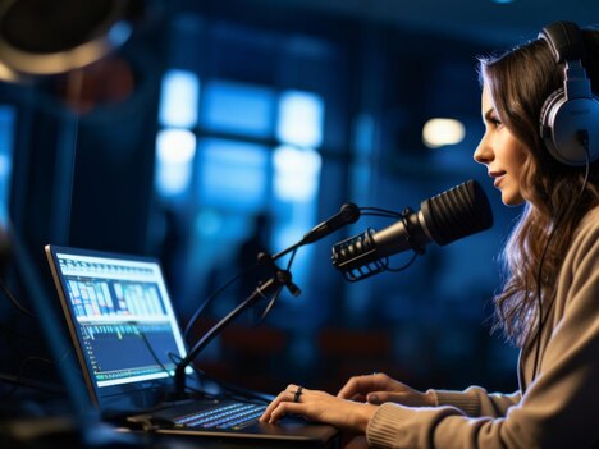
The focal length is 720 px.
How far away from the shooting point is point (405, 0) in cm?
592

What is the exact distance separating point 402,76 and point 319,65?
2.48ft

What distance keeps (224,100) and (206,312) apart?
230 centimetres

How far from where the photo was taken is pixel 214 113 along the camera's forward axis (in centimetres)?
603

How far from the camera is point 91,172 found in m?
2.51

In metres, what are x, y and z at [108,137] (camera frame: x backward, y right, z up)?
(-2.67, -0.69, 0.32)

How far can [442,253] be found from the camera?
6400mm

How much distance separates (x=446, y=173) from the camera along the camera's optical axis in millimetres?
6232

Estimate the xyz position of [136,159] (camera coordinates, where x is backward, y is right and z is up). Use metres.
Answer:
(-3.02, -0.67, 0.27)

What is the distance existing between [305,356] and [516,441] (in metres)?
4.83

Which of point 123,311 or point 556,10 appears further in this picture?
point 556,10

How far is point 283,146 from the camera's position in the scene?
19.7 ft

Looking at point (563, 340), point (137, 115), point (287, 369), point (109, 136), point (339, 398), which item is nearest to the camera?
point (563, 340)

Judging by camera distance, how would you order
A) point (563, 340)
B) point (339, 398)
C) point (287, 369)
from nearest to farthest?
point (563, 340)
point (339, 398)
point (287, 369)

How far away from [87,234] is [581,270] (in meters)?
1.76

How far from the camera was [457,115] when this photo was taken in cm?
634

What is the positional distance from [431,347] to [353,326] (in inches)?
27.2

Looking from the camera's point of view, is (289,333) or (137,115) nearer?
(137,115)

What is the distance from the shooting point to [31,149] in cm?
286

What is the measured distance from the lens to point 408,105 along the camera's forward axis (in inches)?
247

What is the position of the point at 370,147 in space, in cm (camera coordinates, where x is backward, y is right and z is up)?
(-609, 60, 65)

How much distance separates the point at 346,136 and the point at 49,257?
5.08 m

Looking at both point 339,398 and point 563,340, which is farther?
point 339,398
